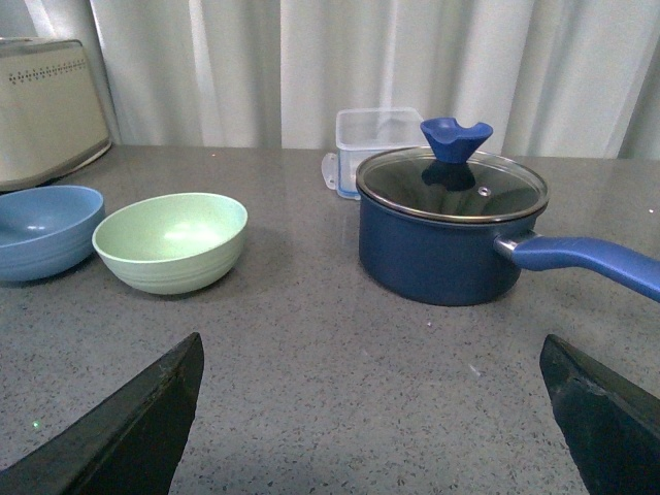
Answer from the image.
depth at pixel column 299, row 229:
48 cm
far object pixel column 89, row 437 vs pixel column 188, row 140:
pixel column 188, row 140
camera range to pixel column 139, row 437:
7 cm
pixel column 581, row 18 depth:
62 cm
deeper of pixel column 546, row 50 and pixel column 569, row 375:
pixel column 546, row 50
